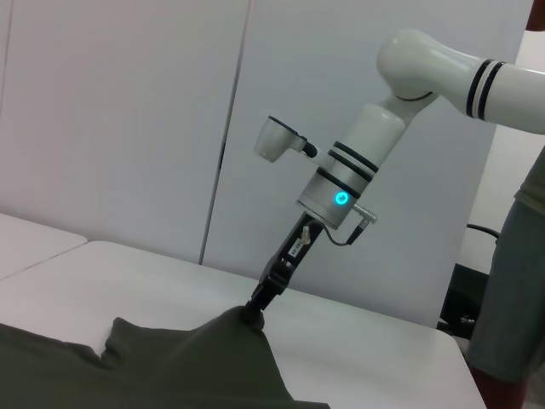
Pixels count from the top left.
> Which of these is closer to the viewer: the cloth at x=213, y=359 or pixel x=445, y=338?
That would be the cloth at x=213, y=359.
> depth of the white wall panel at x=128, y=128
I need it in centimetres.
That's 83.2 cm.
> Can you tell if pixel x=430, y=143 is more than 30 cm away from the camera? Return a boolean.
true
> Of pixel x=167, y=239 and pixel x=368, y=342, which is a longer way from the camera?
I'd go with pixel x=167, y=239.
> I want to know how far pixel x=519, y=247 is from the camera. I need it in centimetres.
It's 109.1 cm away.
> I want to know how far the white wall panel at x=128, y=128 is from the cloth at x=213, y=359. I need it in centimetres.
Straight line: 44.7 cm.
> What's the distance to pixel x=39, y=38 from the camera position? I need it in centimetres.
83.2 cm.
